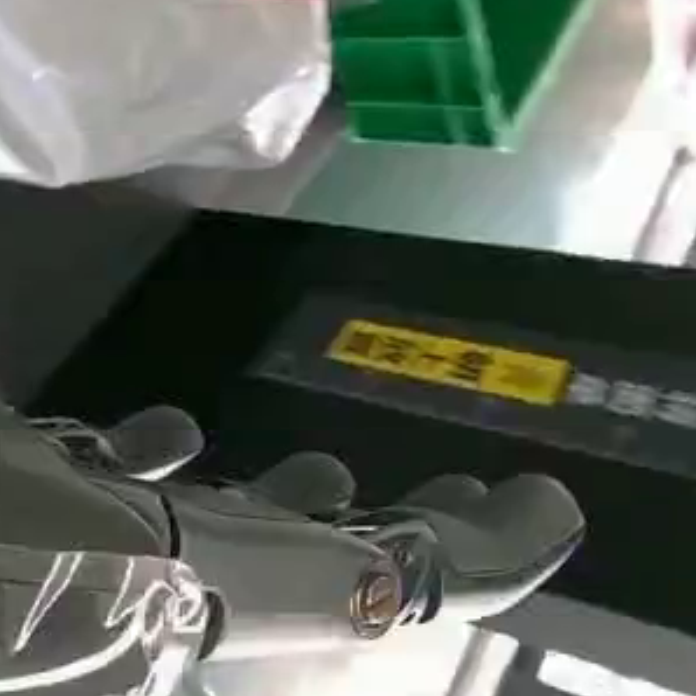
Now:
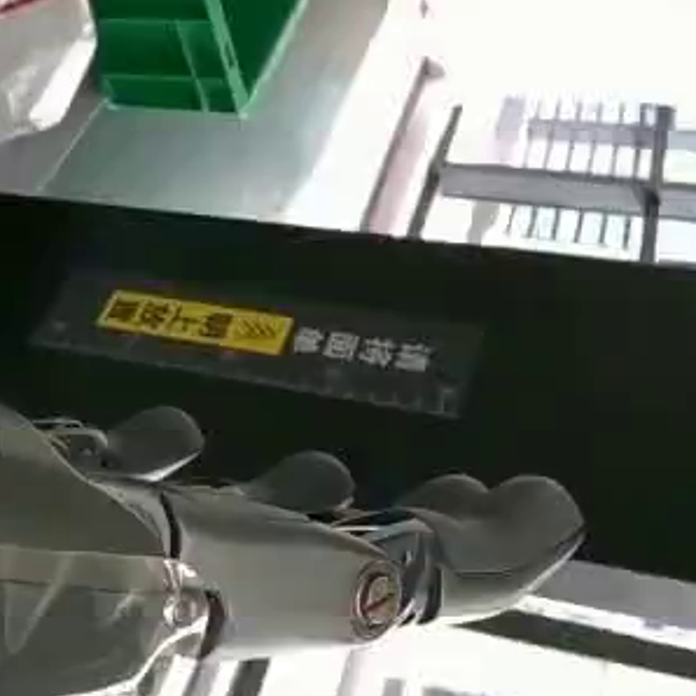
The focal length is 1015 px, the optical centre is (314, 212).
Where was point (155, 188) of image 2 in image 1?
[402, 222]
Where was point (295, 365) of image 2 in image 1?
[575, 420]
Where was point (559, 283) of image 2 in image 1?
out of view
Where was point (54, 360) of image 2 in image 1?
[279, 395]
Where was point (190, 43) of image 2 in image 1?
[445, 64]
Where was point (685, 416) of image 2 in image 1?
out of view
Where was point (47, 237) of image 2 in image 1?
[280, 258]
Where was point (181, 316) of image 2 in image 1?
[428, 353]
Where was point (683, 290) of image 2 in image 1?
out of view
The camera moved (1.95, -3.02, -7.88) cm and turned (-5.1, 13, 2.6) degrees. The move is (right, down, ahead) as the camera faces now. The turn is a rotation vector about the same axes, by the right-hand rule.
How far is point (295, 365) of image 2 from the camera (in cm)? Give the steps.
In image 1: (575, 420)
Lens distortion: small
Corrected for the turn = (575, 420) rotated by (5.1, -13, -2.6) degrees = (344, 316)
Disparity in x = 344 - 295 = 49 px
Pixels from centre = 344 - 314 = 30 px
Depth = (focal length · move right - pixels from centre · move ahead) / disparity = (1015 · 1.95 - 30 · (-7.88)) / 49 = (1979.25 - (-236.4)) / 49 = 2215.65 / 49 = 45.2 cm
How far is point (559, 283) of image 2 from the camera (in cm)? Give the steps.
In image 1: out of view, so can't triangulate
Estimated depth ≈ 46.5 cm
